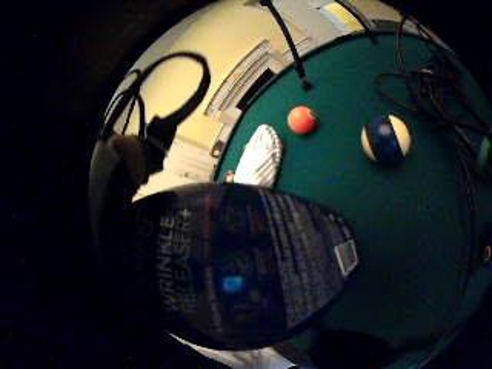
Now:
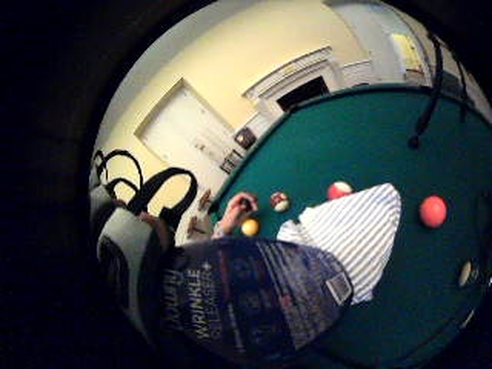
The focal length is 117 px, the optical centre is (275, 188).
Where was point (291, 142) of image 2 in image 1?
[241, 136]
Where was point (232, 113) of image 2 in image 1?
[203, 133]
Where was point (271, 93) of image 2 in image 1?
[228, 101]
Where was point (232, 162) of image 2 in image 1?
hidden
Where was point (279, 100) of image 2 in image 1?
[237, 105]
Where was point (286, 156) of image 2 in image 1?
[238, 147]
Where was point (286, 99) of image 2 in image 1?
[243, 102]
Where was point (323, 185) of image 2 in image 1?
hidden
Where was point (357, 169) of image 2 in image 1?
hidden
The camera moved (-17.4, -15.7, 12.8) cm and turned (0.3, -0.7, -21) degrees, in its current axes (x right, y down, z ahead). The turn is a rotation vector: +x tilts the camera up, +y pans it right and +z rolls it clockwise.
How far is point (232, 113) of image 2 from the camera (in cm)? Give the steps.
Match in image 1: (203, 133)
Lens distortion: too large to triangulate
Depth by eye ≈ 213.1 cm
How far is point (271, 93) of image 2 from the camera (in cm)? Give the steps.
Match in image 1: (228, 101)
Lens distortion: too large to triangulate
Depth by eye ≈ 193.3 cm
